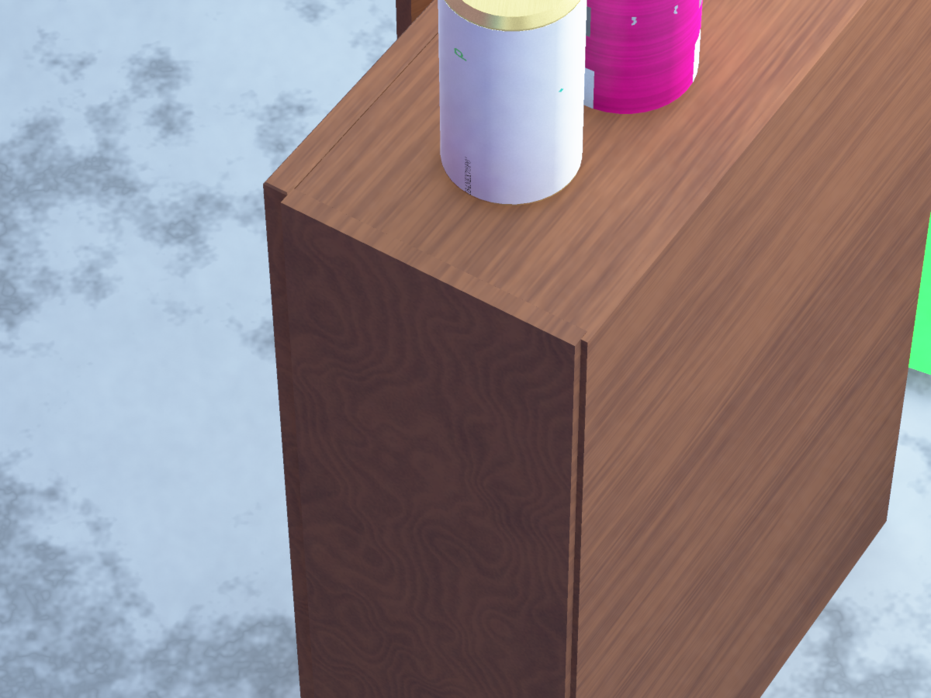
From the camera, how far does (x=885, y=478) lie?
7.062 ft

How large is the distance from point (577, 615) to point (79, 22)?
2.942 feet

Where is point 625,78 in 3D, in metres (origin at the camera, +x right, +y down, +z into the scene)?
(0.075, -0.126, 1.639)

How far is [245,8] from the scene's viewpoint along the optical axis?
2496 millimetres

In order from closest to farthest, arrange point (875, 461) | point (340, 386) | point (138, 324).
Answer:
point (340, 386), point (875, 461), point (138, 324)

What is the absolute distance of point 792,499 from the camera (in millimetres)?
1988

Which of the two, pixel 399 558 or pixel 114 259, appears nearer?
pixel 399 558

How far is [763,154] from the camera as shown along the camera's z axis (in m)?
1.68

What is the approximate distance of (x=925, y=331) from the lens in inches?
90.16

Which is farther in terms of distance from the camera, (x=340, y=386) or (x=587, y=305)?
(x=340, y=386)

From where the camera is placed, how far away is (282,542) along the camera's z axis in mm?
2194

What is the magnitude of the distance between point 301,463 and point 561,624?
0.16 metres

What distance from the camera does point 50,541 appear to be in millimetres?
2195

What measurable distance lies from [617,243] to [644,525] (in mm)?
206

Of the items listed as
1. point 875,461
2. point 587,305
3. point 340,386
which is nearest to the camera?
point 587,305

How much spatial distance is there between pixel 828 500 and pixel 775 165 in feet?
1.33

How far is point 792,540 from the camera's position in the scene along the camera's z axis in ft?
6.65

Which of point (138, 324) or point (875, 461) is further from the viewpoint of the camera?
point (138, 324)

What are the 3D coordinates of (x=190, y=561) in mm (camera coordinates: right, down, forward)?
(-171, 132, 2184)

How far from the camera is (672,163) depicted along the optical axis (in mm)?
1645

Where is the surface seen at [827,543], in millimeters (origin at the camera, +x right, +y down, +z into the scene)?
(216, 116, 2098)

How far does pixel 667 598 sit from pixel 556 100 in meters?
0.38

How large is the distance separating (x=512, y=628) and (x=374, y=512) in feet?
0.30
